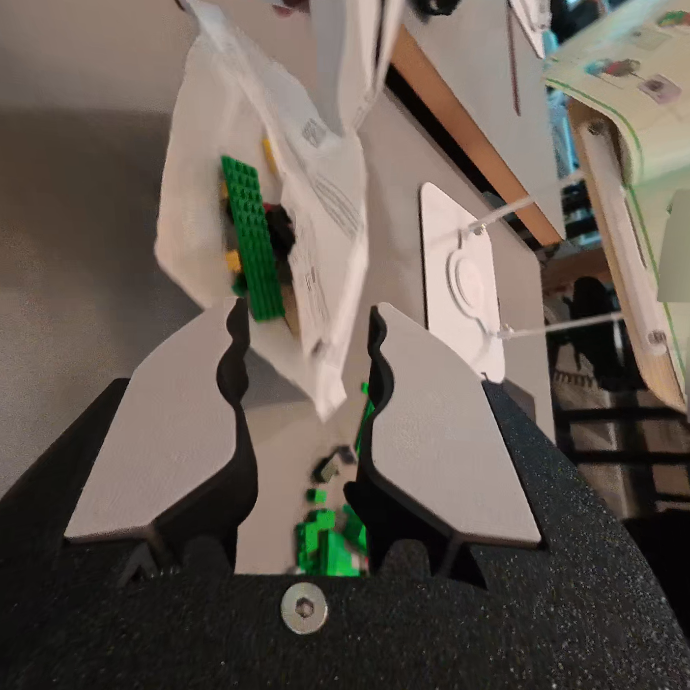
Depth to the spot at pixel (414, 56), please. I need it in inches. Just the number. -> 16.9
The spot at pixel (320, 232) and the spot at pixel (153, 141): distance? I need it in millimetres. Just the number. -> 156
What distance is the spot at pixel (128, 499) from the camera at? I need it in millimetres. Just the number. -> 63
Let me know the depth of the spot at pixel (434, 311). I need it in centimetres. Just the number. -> 43.0
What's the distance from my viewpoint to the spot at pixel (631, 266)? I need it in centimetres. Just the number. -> 35.8
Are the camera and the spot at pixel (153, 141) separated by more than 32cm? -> no
